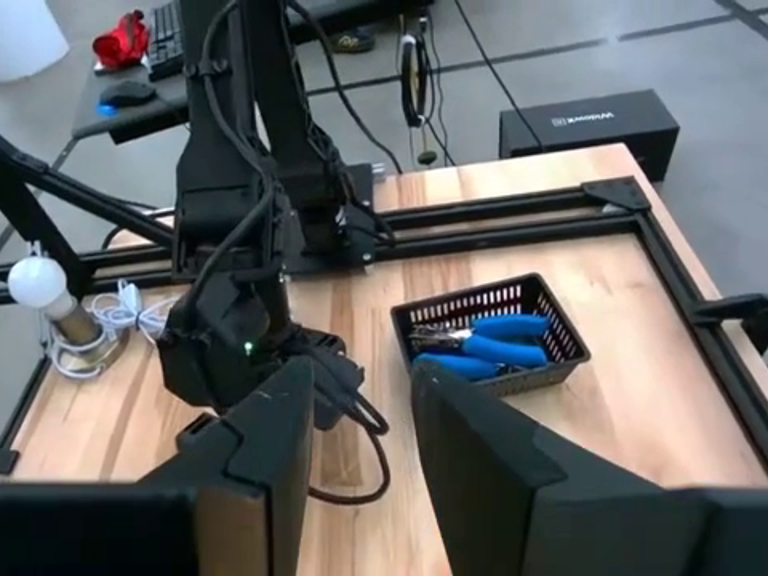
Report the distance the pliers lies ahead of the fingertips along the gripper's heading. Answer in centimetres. 34.4 cm.
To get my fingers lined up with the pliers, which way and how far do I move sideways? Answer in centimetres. Right by 14.3 cm.
